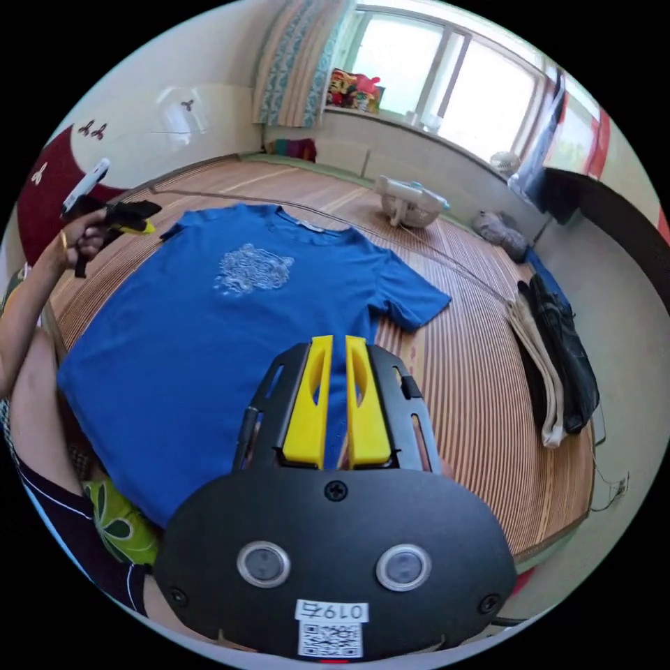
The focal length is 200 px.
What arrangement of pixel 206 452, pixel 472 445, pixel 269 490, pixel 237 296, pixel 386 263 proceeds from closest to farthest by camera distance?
1. pixel 269 490
2. pixel 206 452
3. pixel 472 445
4. pixel 237 296
5. pixel 386 263

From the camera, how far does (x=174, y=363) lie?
0.291m

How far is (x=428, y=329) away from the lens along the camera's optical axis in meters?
0.465

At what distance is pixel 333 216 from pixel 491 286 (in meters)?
0.811

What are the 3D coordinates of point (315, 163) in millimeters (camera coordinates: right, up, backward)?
(-226, 1858, -1570)

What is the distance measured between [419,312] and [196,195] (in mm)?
1256

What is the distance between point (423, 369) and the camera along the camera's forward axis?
1.293ft

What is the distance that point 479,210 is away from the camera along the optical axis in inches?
56.76

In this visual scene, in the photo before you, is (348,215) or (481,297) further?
(348,215)

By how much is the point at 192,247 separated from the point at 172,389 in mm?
425

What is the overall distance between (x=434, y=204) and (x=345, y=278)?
2.304 feet

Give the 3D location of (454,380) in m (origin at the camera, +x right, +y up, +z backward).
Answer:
(0.265, -0.092, -0.390)

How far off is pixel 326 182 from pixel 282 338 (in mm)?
1346

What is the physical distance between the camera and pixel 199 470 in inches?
8.48

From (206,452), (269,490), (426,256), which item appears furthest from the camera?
(426,256)

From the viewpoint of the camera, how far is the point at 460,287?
635 millimetres

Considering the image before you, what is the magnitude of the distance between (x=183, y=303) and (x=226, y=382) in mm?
229

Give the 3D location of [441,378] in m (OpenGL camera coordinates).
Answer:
(0.227, -0.084, -0.387)

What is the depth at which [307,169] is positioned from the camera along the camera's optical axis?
1318 mm

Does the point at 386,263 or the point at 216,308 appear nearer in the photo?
the point at 216,308

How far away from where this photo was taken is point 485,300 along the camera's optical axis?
647 millimetres

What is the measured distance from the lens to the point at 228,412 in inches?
10.89

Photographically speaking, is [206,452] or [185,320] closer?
[206,452]
